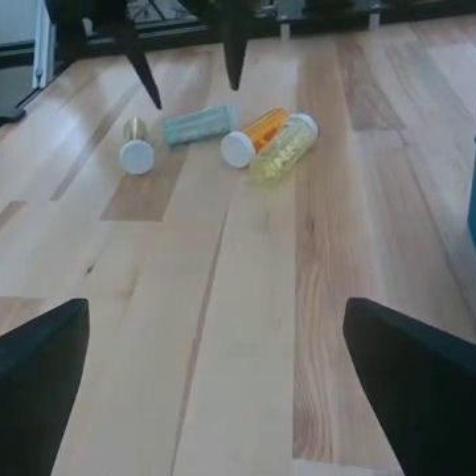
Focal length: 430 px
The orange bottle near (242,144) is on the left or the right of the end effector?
Right.
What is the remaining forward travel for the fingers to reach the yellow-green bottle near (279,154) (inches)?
Roughly 8.3 inches.
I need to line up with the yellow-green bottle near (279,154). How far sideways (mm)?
Right by 62 millimetres.
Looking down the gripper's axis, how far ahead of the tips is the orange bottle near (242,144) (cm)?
Roughly 21.9 centimetres.
